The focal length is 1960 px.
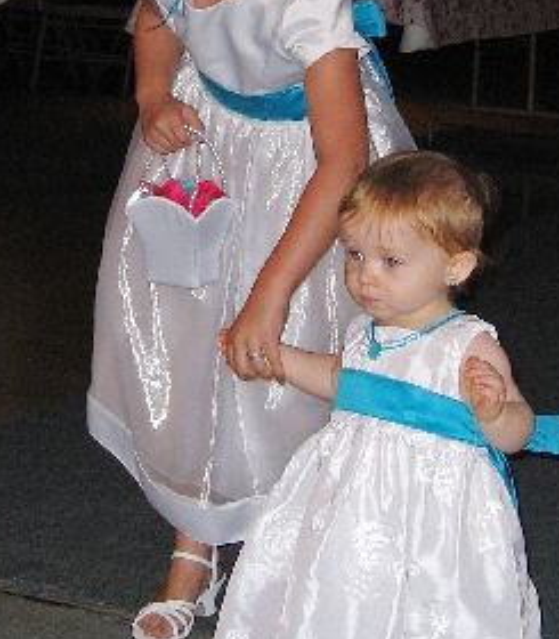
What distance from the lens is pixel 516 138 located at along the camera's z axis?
27.0 feet

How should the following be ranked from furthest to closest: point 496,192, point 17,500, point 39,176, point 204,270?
point 39,176
point 17,500
point 204,270
point 496,192

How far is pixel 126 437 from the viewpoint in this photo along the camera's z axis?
276 cm

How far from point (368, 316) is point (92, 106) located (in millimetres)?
6574

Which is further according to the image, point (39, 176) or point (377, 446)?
point (39, 176)

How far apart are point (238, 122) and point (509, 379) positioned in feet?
2.22

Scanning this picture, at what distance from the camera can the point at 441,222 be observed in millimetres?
2085

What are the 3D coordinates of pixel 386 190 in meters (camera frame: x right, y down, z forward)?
(0.12, -0.14, 2.11)

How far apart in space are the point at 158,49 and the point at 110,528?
872 mm

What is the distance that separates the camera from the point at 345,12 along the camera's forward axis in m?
2.41

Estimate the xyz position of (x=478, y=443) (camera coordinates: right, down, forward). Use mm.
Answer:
(214, 134, 2135)

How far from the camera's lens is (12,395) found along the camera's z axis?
400 centimetres

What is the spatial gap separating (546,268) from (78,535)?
2.67 meters

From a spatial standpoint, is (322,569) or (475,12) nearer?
(322,569)

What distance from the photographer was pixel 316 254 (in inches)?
93.4

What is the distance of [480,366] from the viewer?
2091 mm

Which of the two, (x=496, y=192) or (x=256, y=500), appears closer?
(x=496, y=192)

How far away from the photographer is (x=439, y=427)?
2.13 m

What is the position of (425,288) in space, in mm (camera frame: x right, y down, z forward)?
(158, -33, 2126)

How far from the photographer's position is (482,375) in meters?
2.08

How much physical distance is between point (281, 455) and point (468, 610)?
57 centimetres

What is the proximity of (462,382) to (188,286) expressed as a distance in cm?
59

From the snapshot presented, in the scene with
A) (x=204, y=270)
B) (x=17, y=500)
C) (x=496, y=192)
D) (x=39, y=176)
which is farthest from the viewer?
(x=39, y=176)
